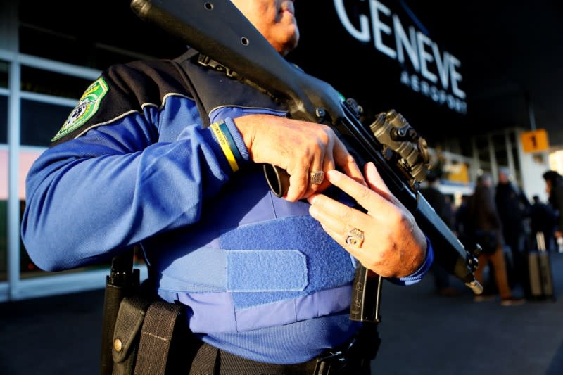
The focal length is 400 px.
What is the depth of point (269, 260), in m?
0.558
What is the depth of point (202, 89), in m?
0.602
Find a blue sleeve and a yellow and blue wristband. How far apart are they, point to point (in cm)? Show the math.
Blue sleeve: at (120, 184), depth ≈ 47.2 cm
Yellow and blue wristband: at (227, 145), depth ≈ 50.8 cm
Difference in the image plane ≈ 13.2 cm
Depth difference = 50.8 - 47.2 = 3.6 cm
Straight-line distance = √(difference in the image plane² + depth difference²) = √(13.2² + 3.6²) = 13.7 cm
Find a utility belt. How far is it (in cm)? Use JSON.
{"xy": [190, 355], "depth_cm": 56.1}
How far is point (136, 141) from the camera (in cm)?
57.1
